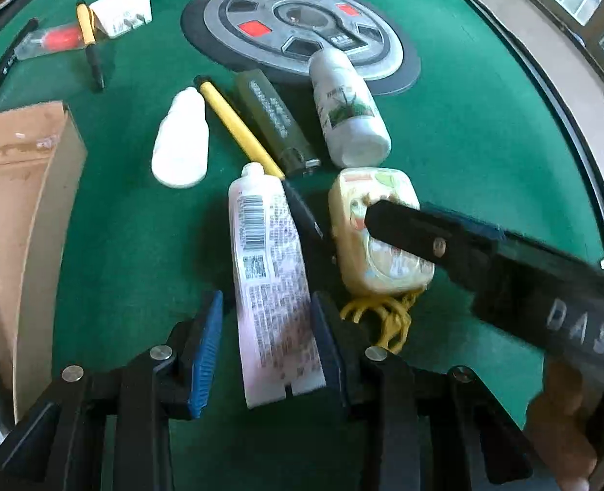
The camera sees the white tube at pixel [270, 279] at a depth of 122 millimetres.
The 3D distance between the yellow pen at pixel [241, 133] and the white tube at pixel [270, 279] comes to 79 millimetres.
The estimated distance from the small white dropper bottle at pixel [180, 143] to the round grey hub at pixel [299, 36] is 160 millimetres.
Going straight from the green felt table at pixel [464, 143] to the white labelled bottle at pixel [350, 113] covers 122 millimetres.
